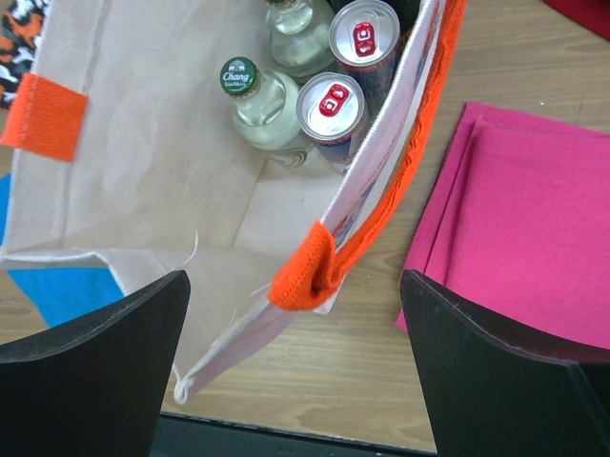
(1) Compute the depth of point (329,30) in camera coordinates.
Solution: 280 millimetres
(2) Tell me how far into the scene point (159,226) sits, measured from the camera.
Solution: 299 millimetres
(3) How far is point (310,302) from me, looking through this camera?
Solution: 158 millimetres
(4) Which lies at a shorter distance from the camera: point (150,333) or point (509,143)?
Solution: point (150,333)
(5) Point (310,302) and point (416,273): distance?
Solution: 47 millimetres
